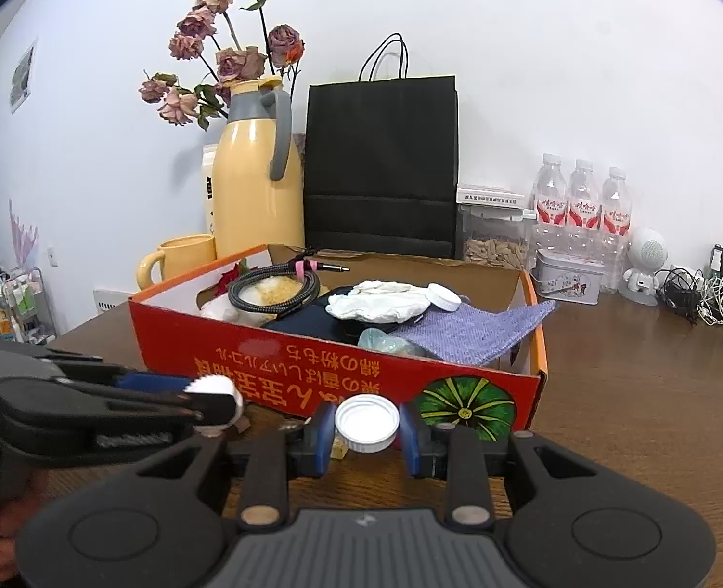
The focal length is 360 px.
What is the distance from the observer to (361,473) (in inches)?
7.59

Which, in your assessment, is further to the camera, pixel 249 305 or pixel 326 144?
pixel 326 144

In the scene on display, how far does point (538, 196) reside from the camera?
1.761 ft

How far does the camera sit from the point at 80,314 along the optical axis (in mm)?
1173

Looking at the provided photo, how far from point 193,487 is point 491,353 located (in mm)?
171

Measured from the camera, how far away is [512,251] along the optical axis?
1.633 feet

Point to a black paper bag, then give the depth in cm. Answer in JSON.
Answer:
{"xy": [381, 161], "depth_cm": 54.6}

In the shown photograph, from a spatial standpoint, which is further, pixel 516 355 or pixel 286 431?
pixel 516 355

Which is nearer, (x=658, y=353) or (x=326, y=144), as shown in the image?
(x=658, y=353)

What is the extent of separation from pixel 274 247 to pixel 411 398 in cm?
33.3

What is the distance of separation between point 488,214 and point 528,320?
307 millimetres

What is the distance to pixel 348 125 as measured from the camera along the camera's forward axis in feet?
1.796

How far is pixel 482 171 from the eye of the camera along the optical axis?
599 mm

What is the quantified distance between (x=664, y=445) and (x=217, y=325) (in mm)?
348

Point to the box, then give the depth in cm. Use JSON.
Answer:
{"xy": [184, 325], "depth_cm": 24.6}

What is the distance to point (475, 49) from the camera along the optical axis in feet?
1.719

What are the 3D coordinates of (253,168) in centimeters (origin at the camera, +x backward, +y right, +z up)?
(-45.5, -14.6, 17.2)

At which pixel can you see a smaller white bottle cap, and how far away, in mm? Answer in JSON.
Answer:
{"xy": [367, 424], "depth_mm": 139}

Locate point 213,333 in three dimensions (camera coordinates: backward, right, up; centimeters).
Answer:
(-23.4, -10.3, -2.6)

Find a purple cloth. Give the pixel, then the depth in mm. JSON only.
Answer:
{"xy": [472, 332], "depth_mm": 241}

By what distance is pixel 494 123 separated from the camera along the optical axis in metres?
0.563
